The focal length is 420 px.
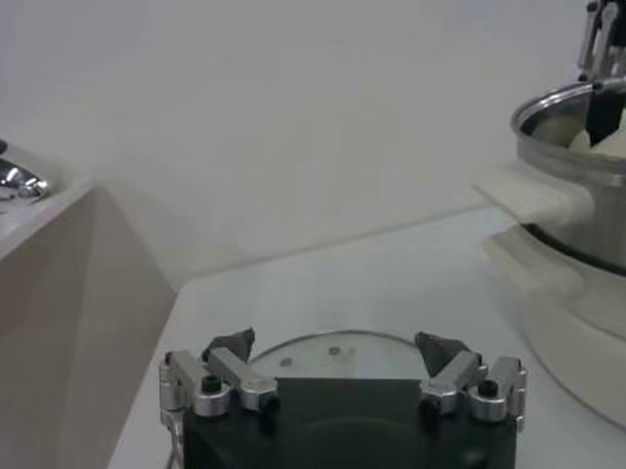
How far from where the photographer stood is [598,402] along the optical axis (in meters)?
0.317

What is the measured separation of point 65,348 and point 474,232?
0.740 meters

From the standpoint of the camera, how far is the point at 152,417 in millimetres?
449

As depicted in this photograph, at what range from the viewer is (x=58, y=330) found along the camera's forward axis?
754 millimetres

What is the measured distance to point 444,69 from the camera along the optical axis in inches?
22.97

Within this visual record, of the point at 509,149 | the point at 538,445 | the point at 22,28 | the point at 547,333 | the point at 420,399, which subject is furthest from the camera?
the point at 509,149

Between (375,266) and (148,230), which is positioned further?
(148,230)

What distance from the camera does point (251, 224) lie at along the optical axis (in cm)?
67.9

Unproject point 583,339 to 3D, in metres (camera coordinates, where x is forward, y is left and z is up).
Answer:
(0.307, -0.203, -0.079)

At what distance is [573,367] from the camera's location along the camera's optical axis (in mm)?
330

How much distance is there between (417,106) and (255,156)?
9.79 inches

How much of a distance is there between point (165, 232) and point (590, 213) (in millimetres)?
593

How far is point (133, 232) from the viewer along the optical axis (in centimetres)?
67.9

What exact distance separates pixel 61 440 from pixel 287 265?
63.9cm

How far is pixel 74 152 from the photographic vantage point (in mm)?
619

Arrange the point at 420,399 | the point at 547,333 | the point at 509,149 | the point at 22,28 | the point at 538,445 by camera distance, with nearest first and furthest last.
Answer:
the point at 420,399 → the point at 538,445 → the point at 547,333 → the point at 22,28 → the point at 509,149

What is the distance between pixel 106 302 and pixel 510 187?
0.684m

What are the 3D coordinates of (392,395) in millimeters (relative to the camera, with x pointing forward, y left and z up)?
(154, -29, -59)

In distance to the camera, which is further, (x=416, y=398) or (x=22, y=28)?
(x=22, y=28)

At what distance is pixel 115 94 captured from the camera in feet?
1.920

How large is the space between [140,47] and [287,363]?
17.69 inches

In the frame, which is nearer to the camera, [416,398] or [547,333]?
[416,398]

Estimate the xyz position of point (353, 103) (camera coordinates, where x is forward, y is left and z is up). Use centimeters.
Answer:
(60.2, -5.9, 18.7)
